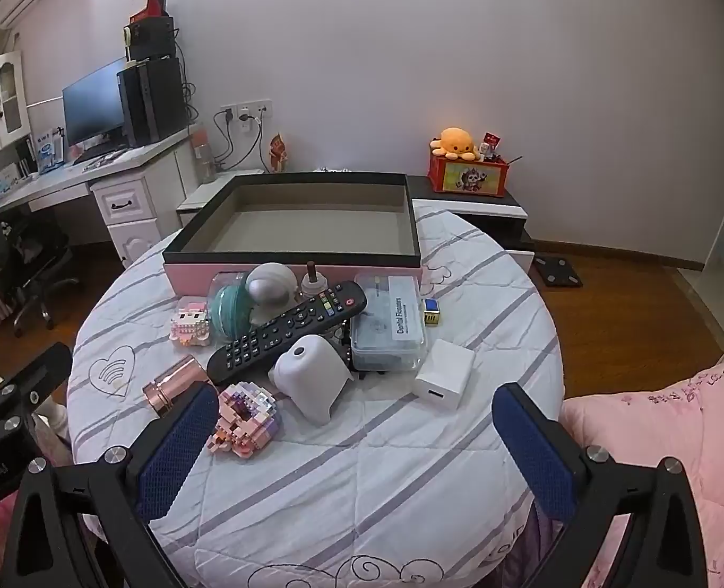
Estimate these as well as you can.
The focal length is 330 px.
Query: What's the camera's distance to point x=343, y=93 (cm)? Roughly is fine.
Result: 126 centimetres
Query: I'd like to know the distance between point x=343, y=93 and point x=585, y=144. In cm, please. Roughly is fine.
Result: 128 centimetres
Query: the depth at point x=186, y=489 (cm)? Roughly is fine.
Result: 18 centimetres
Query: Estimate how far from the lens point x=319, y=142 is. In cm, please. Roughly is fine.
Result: 141 centimetres
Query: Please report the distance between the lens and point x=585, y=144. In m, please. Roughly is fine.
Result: 1.31 metres
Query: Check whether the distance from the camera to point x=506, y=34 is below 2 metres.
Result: Yes
